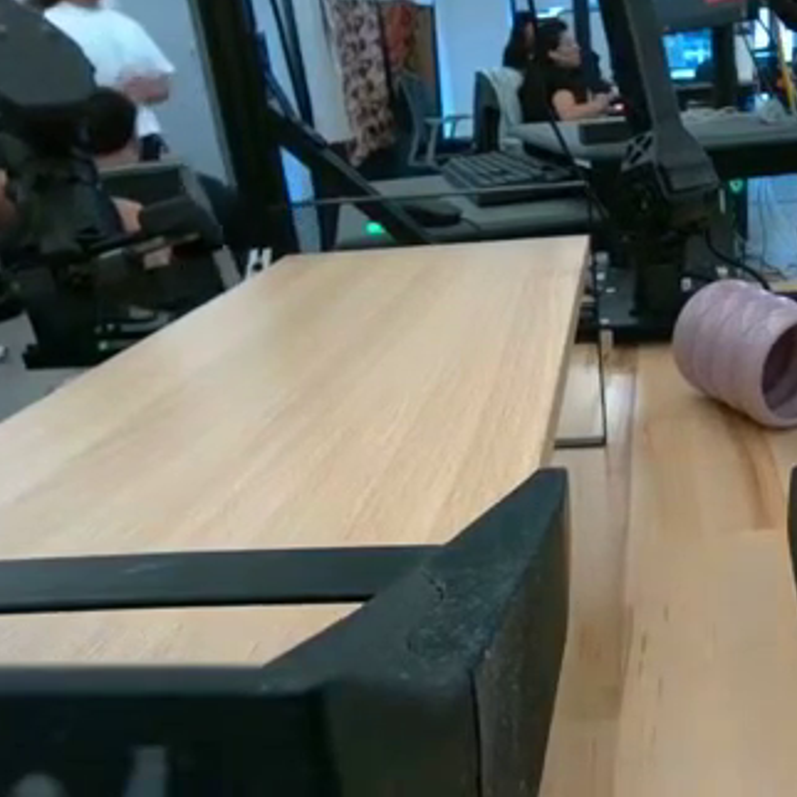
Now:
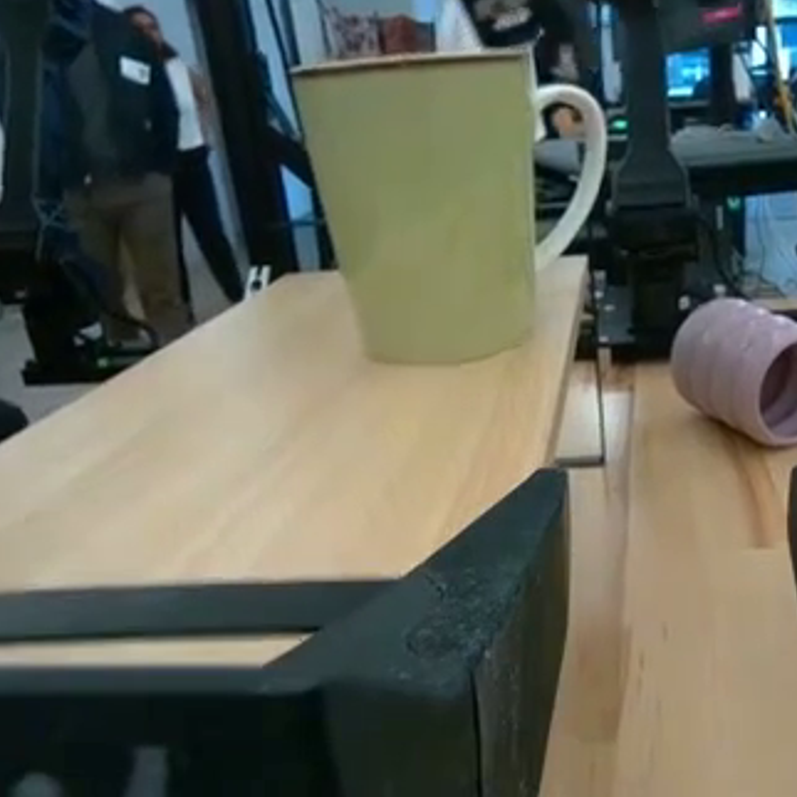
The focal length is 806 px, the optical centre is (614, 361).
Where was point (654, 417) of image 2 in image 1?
[656, 398]
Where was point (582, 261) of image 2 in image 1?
[584, 242]
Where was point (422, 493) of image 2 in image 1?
[423, 470]
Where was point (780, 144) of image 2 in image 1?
[785, 126]
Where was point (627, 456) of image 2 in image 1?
[629, 438]
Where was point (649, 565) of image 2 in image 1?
[651, 545]
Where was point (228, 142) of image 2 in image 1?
[227, 123]
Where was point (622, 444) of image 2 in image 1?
[624, 425]
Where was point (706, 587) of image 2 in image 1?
[708, 567]
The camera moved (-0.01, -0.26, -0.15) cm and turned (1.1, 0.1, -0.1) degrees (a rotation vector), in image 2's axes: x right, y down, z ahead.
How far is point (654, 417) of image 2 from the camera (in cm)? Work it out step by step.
Match in image 1: (656, 398)
Lens distortion: small
Without the rotation = (656, 398) rotated by (-1.1, -0.1, 0.1) degrees = (655, 414)
Shift in y = 414 − 417 = -3 px, too small to triangulate
Depth ≈ 64.0 cm
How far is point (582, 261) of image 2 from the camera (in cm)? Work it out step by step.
Match in image 1: (584, 242)
Lens distortion: small
Without the rotation = (584, 242) rotated by (-1.1, -0.1, 0.1) degrees = (583, 258)
Shift in y = 258 − 261 = -3 px, too small to triangulate
Depth ≈ 47.4 cm
